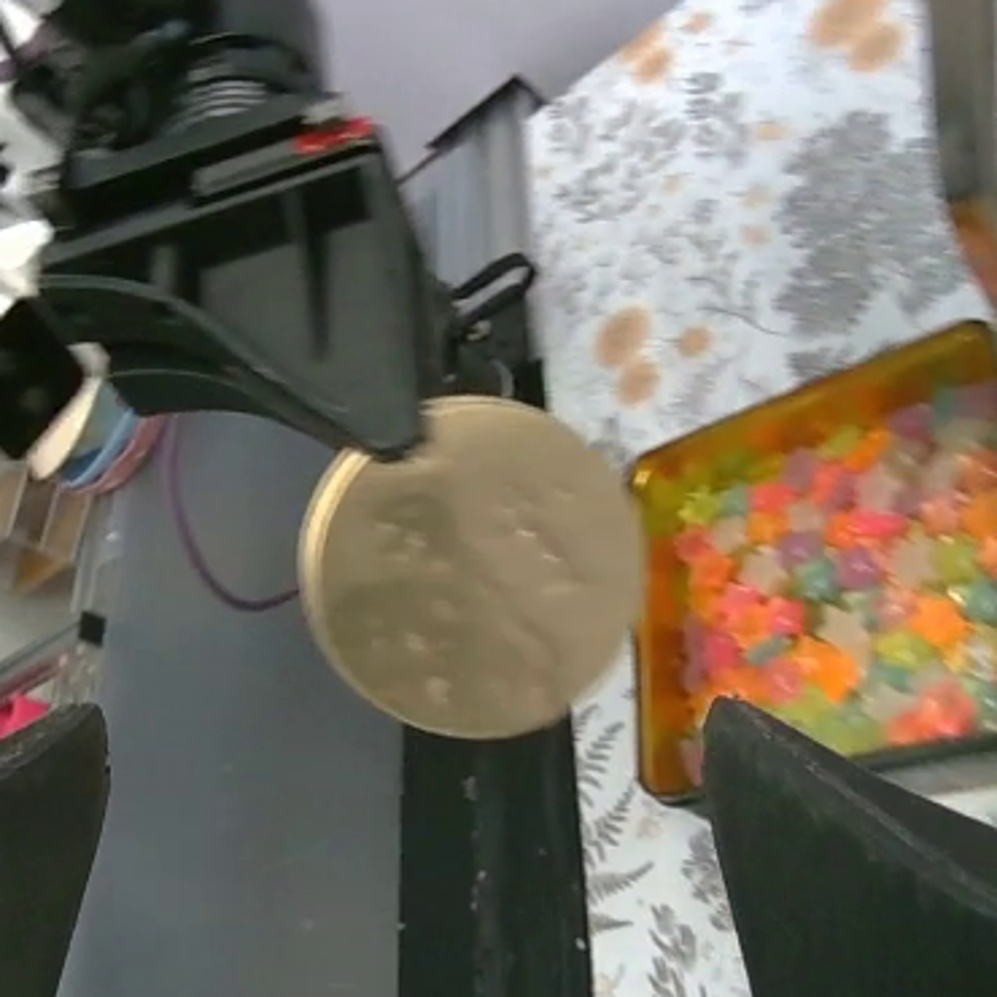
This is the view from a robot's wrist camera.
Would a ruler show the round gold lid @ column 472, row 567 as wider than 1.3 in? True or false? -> True.
